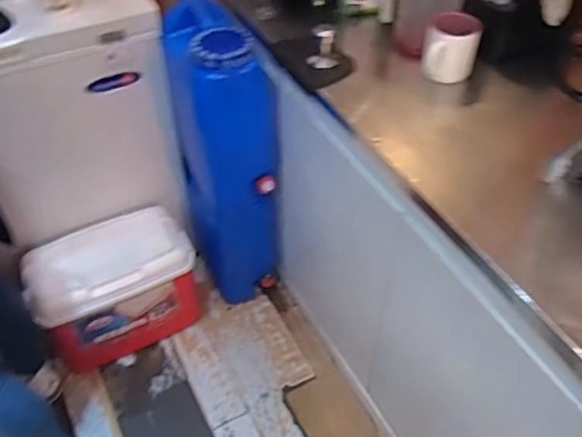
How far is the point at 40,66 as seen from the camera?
1.144 metres

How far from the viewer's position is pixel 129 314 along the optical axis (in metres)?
1.457

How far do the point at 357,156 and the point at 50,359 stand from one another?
3.378 feet

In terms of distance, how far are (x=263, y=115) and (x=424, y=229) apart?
0.516 m

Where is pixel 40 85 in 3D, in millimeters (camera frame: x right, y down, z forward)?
(-506, -268, 1160)

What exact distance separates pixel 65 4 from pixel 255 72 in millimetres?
424

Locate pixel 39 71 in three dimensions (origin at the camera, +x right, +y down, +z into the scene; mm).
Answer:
(-502, -292, 1145)

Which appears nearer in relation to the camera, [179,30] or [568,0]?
[568,0]

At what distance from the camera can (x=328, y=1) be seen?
4.348 feet

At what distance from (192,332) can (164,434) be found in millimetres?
293

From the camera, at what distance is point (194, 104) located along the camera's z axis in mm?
1193

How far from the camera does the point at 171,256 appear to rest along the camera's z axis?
1.418m

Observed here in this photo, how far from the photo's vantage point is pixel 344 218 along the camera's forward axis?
1.482 meters

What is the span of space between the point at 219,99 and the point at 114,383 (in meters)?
0.824

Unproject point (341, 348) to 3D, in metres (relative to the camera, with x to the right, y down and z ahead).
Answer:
(0.137, 0.351, 1.553)

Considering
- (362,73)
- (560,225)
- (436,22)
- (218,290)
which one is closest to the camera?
(560,225)

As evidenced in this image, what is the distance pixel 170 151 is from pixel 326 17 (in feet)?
1.654

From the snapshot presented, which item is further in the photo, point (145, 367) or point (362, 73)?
point (145, 367)

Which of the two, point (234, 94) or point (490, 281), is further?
point (234, 94)

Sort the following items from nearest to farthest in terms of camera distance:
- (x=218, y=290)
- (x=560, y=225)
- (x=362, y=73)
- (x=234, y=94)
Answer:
(x=560, y=225) → (x=234, y=94) → (x=362, y=73) → (x=218, y=290)

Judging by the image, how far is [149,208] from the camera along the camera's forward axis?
4.992 feet

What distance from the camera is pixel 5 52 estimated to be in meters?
1.126

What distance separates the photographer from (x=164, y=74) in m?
1.329
